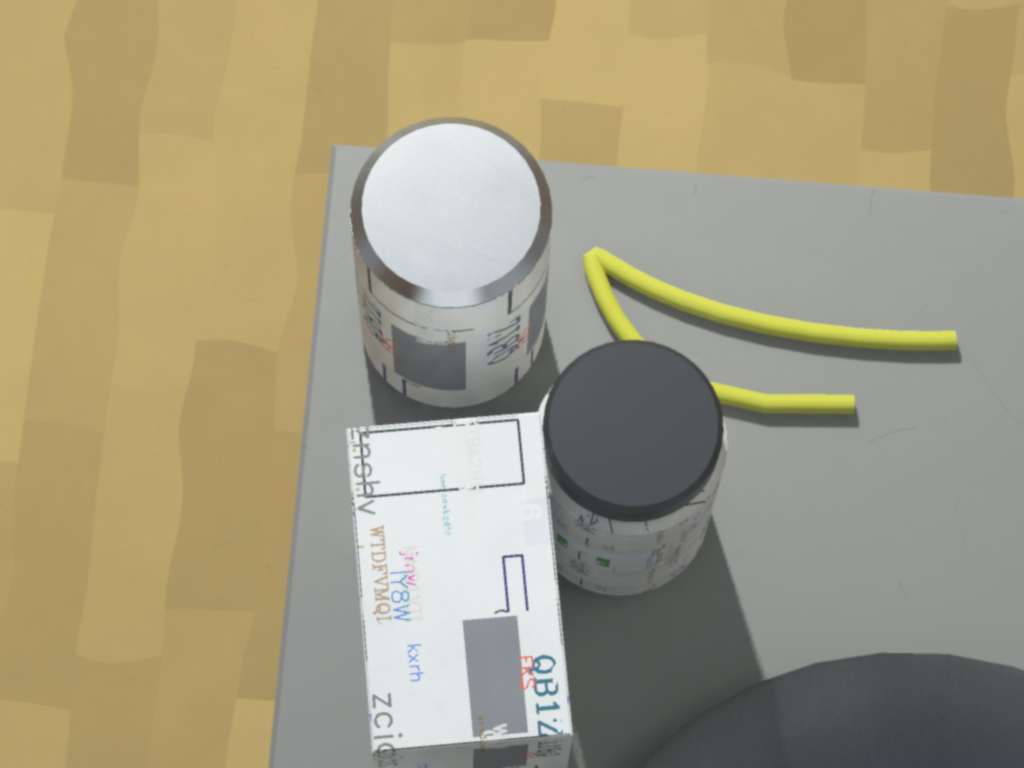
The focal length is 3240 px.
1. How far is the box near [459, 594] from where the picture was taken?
97 cm
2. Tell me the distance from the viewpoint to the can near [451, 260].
105 cm
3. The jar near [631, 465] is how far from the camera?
104 cm
